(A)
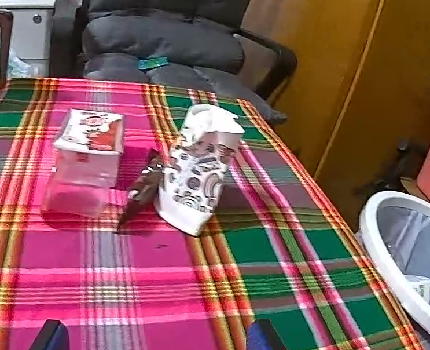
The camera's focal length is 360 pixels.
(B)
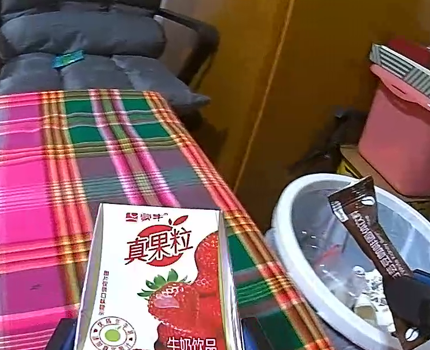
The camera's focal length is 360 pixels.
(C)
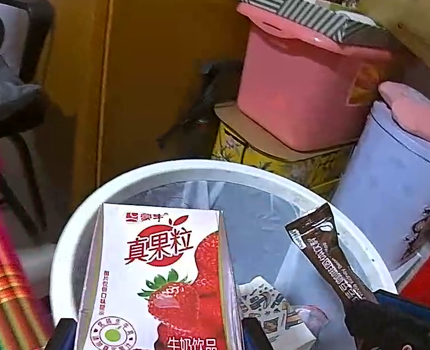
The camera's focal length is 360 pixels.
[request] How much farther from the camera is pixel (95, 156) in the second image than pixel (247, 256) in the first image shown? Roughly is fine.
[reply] 89 mm
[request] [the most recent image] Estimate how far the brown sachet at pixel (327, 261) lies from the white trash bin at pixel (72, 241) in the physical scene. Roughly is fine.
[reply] about 149 mm
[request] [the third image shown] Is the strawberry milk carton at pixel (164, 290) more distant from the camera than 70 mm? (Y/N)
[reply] Y
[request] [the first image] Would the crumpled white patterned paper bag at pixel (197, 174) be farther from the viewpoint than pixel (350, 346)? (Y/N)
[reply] Y
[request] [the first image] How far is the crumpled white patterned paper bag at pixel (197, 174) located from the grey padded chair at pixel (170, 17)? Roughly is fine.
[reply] about 748 mm
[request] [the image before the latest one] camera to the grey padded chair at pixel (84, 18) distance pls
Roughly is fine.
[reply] about 764 mm
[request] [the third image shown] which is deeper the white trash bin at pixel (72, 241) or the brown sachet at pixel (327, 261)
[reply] the white trash bin
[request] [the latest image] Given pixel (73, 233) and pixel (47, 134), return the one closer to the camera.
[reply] pixel (73, 233)
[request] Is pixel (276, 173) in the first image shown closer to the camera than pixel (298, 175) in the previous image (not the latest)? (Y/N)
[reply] Y
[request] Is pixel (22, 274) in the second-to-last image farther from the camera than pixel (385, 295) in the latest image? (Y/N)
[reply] Y
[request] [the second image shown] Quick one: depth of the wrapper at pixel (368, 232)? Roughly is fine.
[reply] about 164 mm
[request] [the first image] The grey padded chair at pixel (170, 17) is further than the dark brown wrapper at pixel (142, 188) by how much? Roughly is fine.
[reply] about 610 mm
